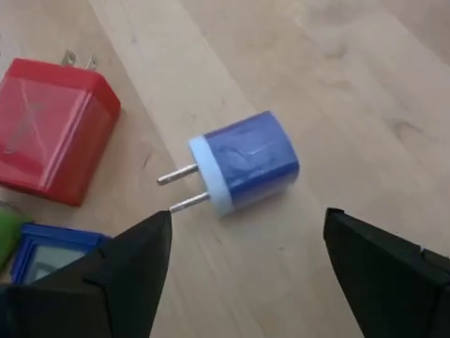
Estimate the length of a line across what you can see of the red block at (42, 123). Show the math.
Real size ≈ 5.6 cm
Edges: (15, 189), (67, 67)
Size in pixels = sqrt((67 - 15)^2 + (189 - 67)^2) = 133 px
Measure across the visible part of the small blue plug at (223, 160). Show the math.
Real size ≈ 3.0 cm
Edges: (211, 131), (243, 205)
Size in pixels = sqrt((243 - 211)^2 + (205 - 131)^2) = 81 px
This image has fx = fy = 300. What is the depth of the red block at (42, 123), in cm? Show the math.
Distance = focal length * real size / size in pixels = 300 * 5.6 / 133 = 12.6 cm
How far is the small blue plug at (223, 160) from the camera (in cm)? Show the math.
Distance = focal length * real size / size in pixels = 300 * 3.0 / 81 = 11.1 cm
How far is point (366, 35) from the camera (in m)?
0.16
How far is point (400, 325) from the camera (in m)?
0.07
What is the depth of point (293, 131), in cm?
14.1
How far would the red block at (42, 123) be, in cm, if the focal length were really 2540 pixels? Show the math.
Distance = focal length * real size / size in pixels = 2540 * 5.6 / 133 = 106.9 cm
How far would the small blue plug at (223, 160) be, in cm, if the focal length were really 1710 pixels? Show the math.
Distance = focal length * real size / size in pixels = 1710 * 3.0 / 81 = 63.3 cm
